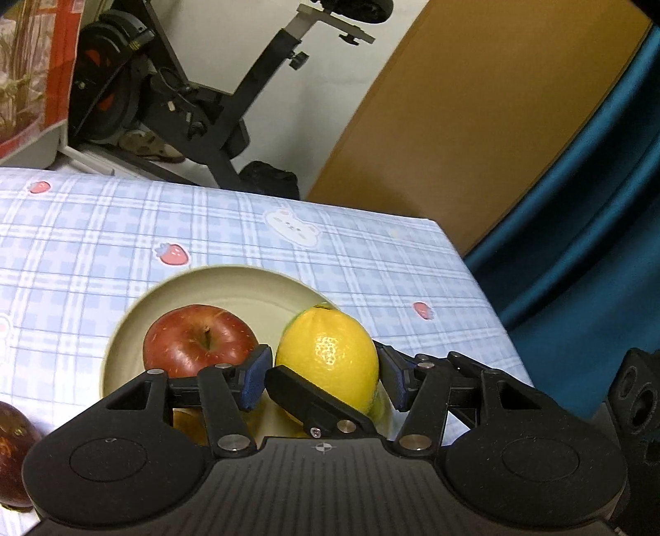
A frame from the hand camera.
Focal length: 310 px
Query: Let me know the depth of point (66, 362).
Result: 14.5 cm
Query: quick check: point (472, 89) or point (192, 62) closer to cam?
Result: Point (472, 89)
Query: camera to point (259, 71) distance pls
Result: 64.7 cm
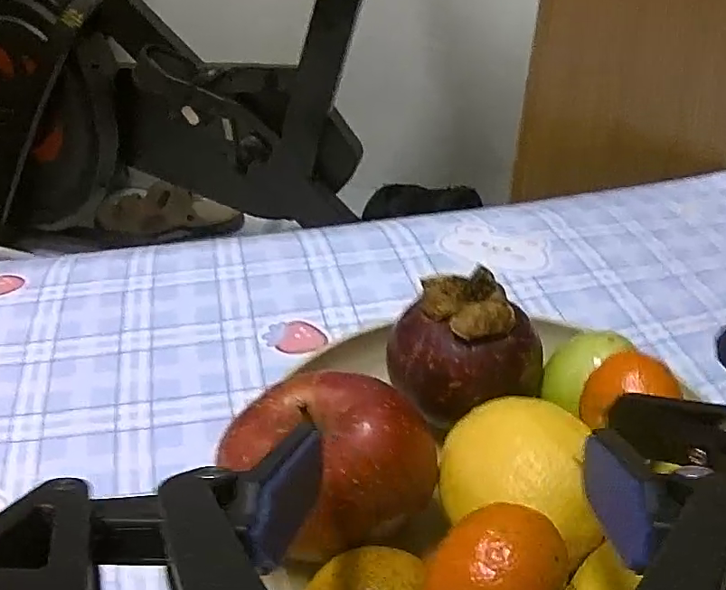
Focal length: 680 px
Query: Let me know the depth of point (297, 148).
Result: 98.3 cm
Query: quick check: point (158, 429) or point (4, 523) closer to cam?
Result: Point (4, 523)
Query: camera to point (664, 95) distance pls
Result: 50.3 cm
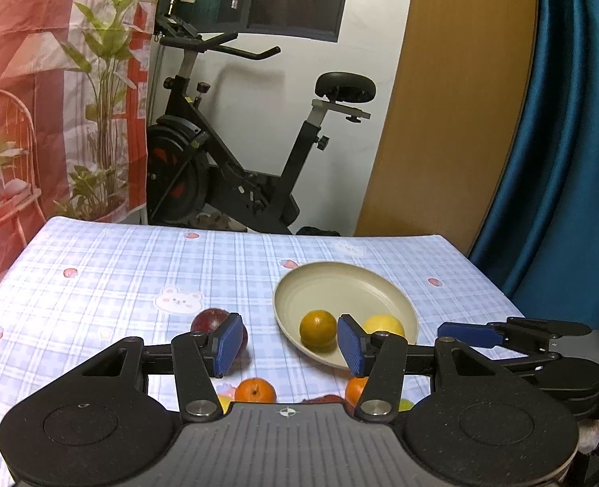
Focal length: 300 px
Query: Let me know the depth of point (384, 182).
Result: 68.0 cm
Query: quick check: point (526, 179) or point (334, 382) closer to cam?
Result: Point (334, 382)
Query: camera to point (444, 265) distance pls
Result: 56.6 cm
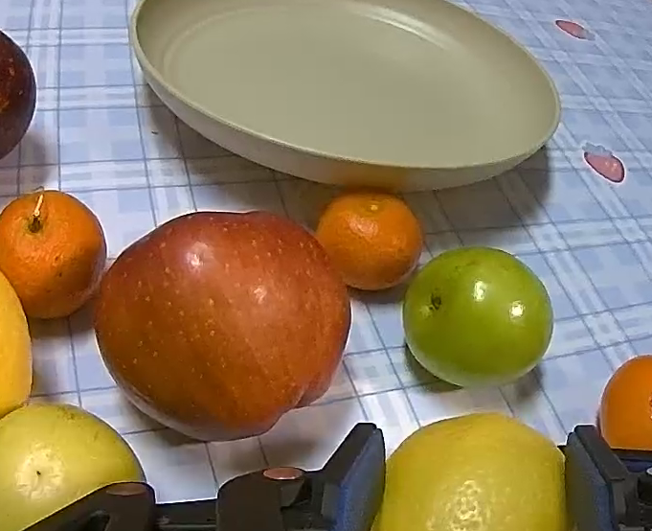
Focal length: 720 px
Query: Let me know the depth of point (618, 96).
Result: 40.8 cm
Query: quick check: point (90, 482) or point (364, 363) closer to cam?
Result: Point (90, 482)
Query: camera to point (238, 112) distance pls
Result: 29.1 cm
